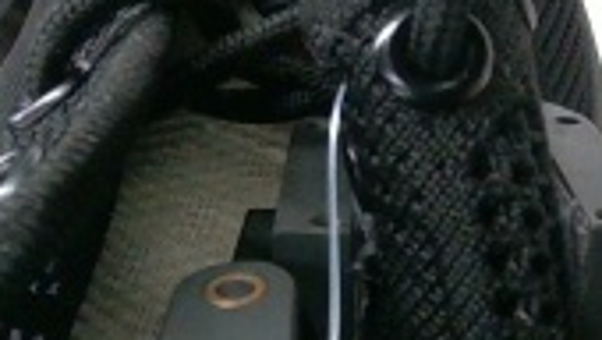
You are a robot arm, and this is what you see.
Compare the spot at pixel (185, 193) with the woven strip at (437, 281): which one is closer to the camera?
Answer:
The woven strip at (437, 281)
what depth is the eyelet at (433, 65) at
Answer:
Approximately 79 mm
please estimate depth for the spot at pixel (362, 5)
Answer:
Approximately 83 mm
